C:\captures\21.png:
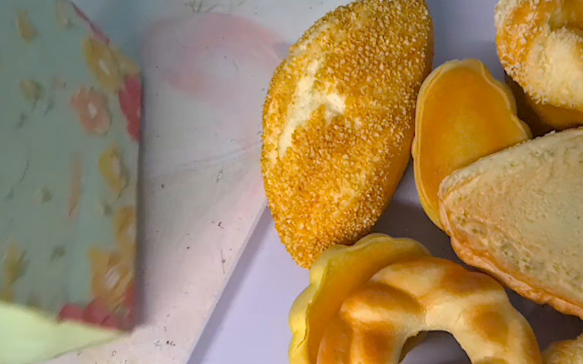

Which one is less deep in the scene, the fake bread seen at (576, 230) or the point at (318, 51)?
the fake bread seen at (576, 230)
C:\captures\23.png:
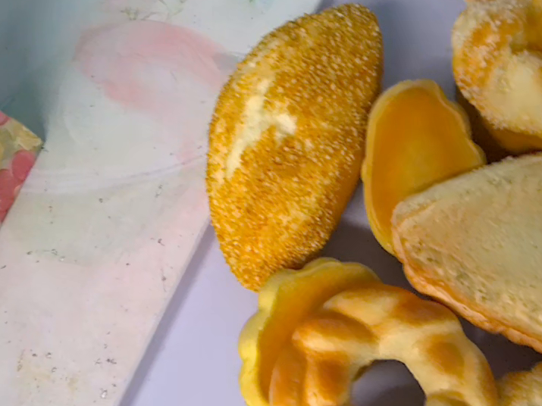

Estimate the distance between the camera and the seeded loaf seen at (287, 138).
28.5 centimeters
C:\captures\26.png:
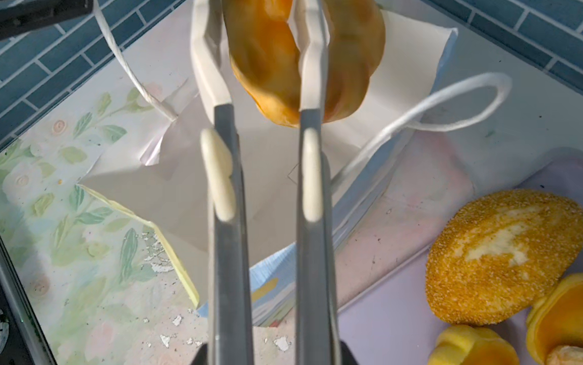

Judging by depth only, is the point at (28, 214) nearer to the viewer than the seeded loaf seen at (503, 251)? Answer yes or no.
no
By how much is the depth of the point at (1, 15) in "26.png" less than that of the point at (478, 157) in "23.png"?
14.0 centimeters
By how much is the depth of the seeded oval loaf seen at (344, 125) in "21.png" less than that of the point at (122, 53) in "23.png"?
15.3 centimeters
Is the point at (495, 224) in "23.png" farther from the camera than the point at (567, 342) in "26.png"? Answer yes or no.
no
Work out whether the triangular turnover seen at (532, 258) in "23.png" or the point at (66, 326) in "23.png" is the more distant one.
the point at (66, 326) in "23.png"
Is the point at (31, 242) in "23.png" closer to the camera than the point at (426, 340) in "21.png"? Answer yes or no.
no
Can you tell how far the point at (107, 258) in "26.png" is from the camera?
46.4 centimeters
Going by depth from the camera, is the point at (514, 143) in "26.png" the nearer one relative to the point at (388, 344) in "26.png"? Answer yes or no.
no
